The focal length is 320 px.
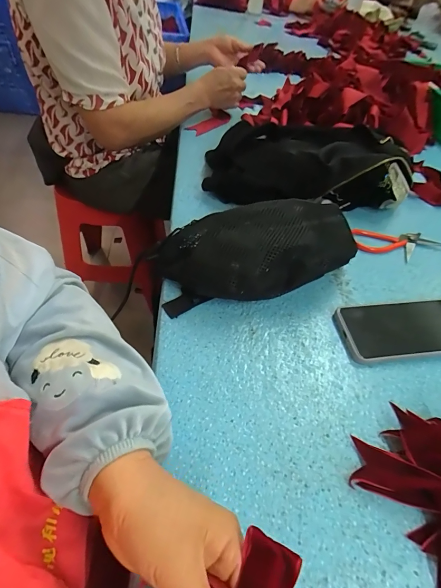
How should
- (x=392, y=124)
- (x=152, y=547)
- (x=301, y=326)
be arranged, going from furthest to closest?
1. (x=392, y=124)
2. (x=301, y=326)
3. (x=152, y=547)

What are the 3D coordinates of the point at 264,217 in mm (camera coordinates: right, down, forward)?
(51, -90, 383)

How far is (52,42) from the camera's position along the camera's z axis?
51.2cm

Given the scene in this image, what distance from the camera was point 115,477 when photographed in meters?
0.208

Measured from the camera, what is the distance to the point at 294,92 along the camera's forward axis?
2.207ft

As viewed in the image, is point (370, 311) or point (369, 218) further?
point (369, 218)

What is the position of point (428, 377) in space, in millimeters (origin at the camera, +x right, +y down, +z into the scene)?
(235, 94, 369)

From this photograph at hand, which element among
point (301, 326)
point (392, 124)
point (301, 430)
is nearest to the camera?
point (301, 430)

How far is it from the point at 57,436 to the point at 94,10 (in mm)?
605

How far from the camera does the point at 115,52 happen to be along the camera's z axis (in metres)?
0.561

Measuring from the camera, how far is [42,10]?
0.484 metres

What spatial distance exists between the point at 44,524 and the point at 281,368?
0.252 m

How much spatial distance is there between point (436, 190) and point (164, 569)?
685 mm

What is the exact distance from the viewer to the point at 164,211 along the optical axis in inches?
31.93

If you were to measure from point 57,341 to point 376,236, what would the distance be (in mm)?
476

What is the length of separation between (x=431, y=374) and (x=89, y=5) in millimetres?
695

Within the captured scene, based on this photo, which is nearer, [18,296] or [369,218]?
[18,296]

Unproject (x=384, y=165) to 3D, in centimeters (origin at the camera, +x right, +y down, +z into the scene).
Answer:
(25.2, -19.7, 50.3)

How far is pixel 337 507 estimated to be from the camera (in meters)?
0.280

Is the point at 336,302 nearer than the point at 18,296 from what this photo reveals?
No

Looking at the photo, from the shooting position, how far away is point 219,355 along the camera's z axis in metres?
0.365

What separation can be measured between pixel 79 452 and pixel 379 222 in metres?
0.529

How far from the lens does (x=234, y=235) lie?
0.386 m
